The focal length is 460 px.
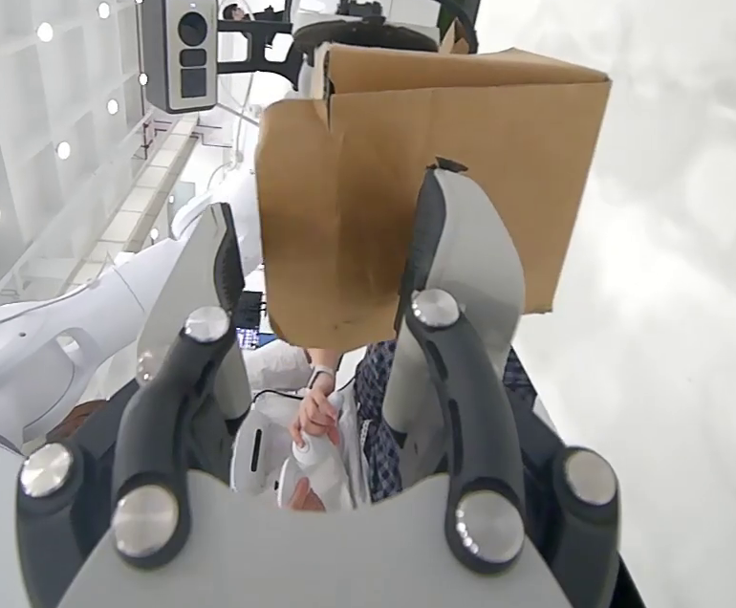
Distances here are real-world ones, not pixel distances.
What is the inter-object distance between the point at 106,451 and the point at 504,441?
63 millimetres

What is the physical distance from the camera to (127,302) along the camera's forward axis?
50.0cm

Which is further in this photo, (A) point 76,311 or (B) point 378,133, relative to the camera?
(A) point 76,311

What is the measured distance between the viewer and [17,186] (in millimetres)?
4285

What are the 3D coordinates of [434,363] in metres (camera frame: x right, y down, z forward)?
(0.011, 0.010, 0.084)

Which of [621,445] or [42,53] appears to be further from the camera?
[42,53]

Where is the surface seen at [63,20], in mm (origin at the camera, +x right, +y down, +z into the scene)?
(-3461, -3128, 4305)

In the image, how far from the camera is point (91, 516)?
0.07 metres

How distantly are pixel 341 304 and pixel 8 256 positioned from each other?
5680mm

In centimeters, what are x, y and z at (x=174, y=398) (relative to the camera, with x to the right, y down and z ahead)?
(-3.2, 1.5, 7.6)

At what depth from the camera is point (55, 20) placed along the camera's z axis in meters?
4.19

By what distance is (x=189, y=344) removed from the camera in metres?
0.08

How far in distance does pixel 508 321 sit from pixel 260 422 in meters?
0.85

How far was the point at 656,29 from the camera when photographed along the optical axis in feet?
0.88

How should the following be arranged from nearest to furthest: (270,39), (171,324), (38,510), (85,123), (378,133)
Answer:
1. (38,510)
2. (171,324)
3. (378,133)
4. (270,39)
5. (85,123)

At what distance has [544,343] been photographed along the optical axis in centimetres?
42.7

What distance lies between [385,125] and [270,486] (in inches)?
33.71

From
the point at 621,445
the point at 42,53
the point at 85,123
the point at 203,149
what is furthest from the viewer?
the point at 203,149

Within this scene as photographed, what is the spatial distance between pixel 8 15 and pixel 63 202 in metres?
2.07

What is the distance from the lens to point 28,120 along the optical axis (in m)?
4.19

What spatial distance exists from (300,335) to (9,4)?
18.690 feet

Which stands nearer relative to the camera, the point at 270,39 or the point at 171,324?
the point at 171,324

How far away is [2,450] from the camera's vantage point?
1.208ft
